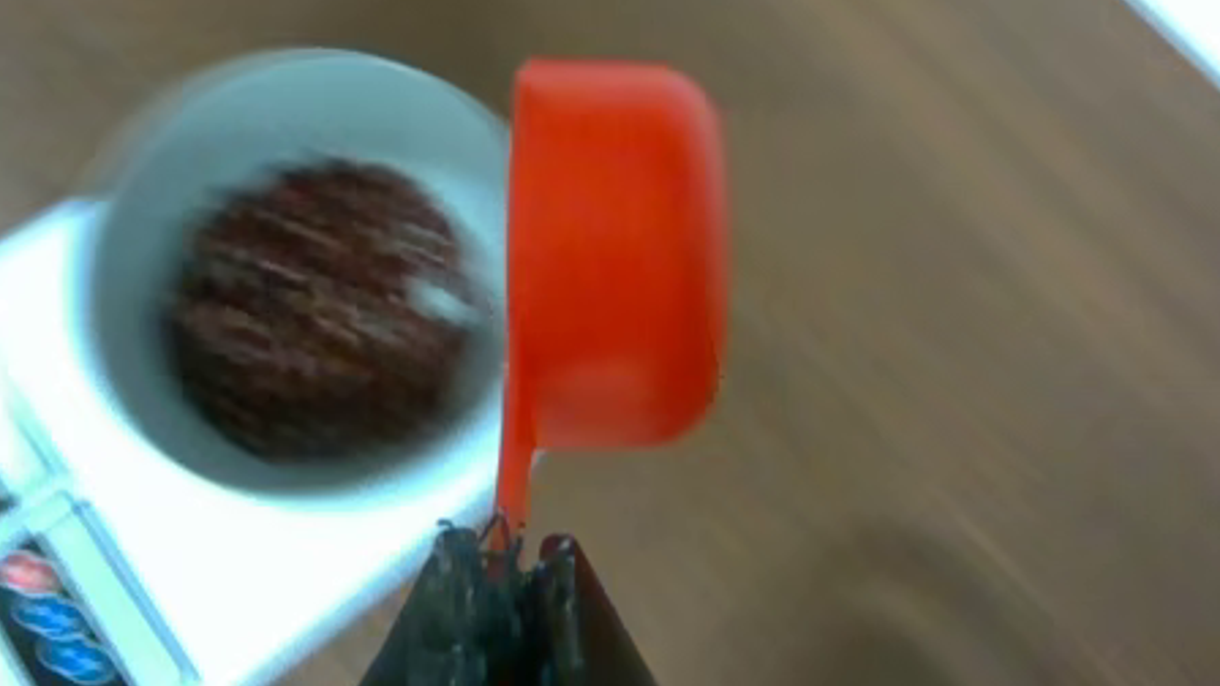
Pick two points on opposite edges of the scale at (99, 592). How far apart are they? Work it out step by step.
Real span ~ 15.7 cm
Opposite edges: (3, 241), (280, 672)
Span in pixels = sqrt((280 - 3)**2 + (672 - 241)**2) = 512 px
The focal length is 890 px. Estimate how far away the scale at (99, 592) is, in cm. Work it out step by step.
Distance = focal length * real span / span in pixels = 890 * 15.7 / 512 = 27.3 cm
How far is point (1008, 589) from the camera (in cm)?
31.1
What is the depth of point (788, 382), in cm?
32.3
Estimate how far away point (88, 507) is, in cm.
25.8
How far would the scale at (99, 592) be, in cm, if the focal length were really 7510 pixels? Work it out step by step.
Distance = focal length * real span / span in pixels = 7510 * 15.7 / 512 = 230.3 cm
